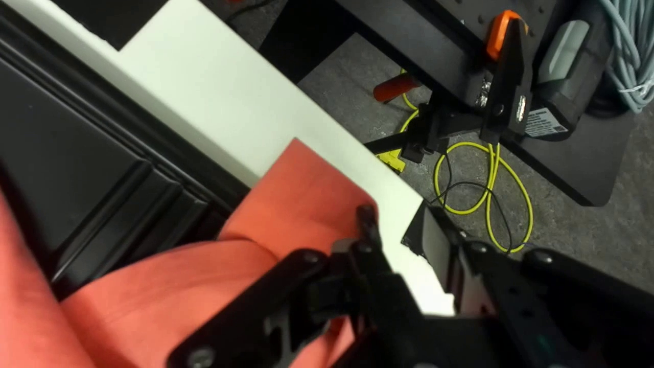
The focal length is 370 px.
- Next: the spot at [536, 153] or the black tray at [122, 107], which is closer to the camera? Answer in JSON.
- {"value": "black tray at [122, 107]"}
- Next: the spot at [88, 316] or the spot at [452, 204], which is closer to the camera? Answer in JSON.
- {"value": "spot at [88, 316]"}
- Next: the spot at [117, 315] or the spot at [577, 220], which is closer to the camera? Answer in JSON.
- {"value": "spot at [117, 315]"}
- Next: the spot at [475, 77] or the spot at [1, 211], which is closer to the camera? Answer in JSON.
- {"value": "spot at [1, 211]"}
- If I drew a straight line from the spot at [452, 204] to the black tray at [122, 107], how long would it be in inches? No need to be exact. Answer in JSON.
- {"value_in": 45}
